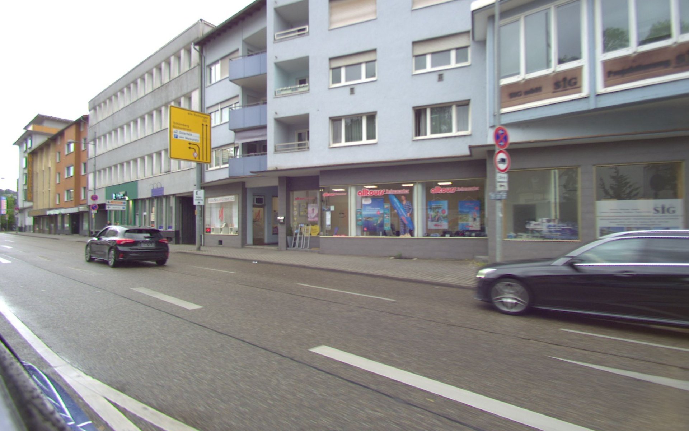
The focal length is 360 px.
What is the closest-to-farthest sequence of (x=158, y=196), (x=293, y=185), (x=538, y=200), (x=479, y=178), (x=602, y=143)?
(x=602, y=143), (x=538, y=200), (x=479, y=178), (x=293, y=185), (x=158, y=196)

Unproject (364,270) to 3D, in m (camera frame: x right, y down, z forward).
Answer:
(0.82, 1.80, 11.88)

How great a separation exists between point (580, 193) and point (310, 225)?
13407 mm

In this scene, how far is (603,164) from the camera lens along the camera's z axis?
37.5ft

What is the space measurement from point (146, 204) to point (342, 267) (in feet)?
76.8

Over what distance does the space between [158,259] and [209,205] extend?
12.7m

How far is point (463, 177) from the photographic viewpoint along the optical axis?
14.4m

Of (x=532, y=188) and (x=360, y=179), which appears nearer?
(x=532, y=188)

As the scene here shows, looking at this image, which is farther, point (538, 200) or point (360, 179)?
point (360, 179)

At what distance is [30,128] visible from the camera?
216 feet

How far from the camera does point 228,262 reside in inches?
612

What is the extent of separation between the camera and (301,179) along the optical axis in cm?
1892

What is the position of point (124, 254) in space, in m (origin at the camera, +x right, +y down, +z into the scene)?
(-6.72, 1.21, 11.23)

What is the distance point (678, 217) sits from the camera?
10.5 m

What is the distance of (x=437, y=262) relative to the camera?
1374cm

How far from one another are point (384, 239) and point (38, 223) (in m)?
62.3

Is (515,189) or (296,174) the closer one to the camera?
(515,189)

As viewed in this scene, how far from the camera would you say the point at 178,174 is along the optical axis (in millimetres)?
25652

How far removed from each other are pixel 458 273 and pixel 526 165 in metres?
4.46

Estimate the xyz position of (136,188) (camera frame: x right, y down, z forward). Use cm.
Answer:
(-1725, -217, 3051)

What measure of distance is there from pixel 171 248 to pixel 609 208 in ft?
46.4

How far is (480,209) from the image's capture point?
14.2 meters

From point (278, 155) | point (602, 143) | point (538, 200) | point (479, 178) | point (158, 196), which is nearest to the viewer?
point (602, 143)
